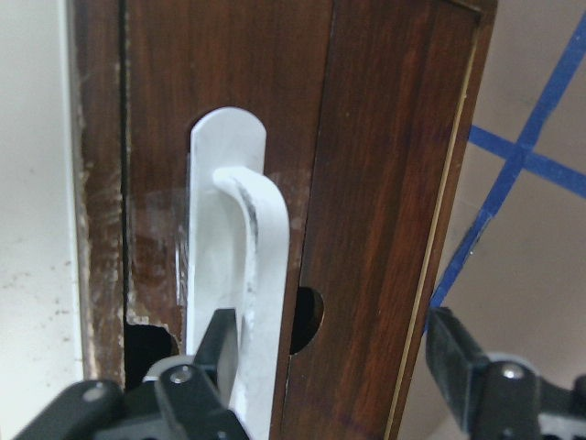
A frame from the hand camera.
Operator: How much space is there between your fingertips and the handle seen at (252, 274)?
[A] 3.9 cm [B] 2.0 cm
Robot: A
